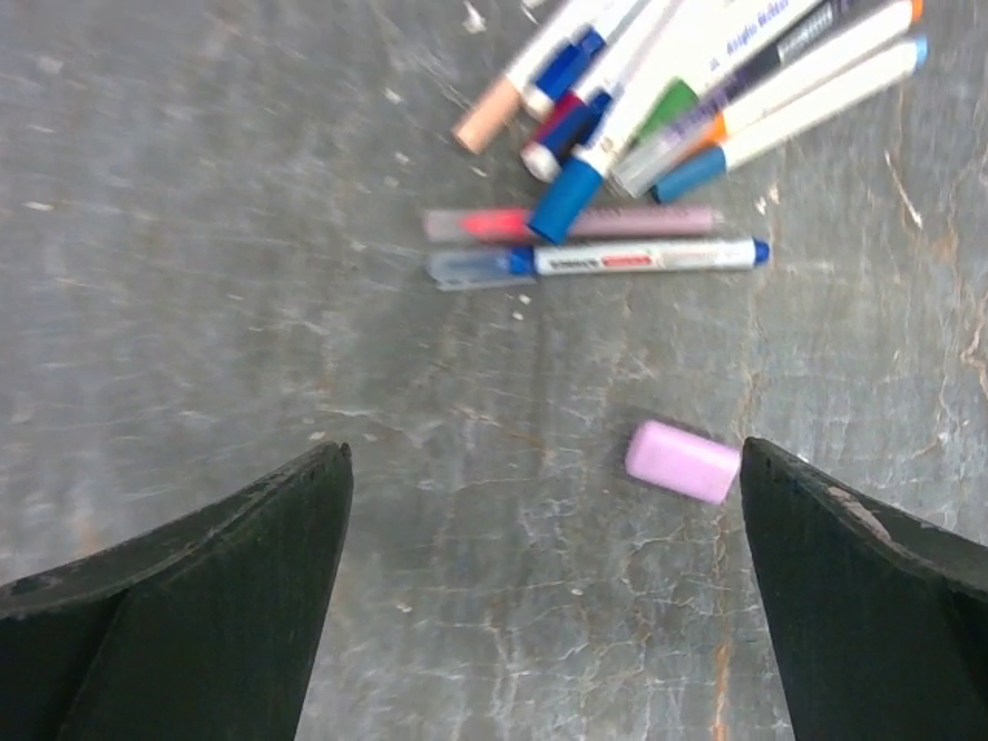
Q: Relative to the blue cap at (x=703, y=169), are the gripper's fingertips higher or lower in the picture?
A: lower
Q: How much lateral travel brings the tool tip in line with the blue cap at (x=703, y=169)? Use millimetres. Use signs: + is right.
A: 63
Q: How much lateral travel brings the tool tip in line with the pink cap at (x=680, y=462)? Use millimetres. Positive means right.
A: 51
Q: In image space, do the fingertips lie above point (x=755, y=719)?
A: yes
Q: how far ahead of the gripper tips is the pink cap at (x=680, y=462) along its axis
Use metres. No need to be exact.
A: 0.05
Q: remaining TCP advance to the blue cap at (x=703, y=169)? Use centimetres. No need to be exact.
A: 15
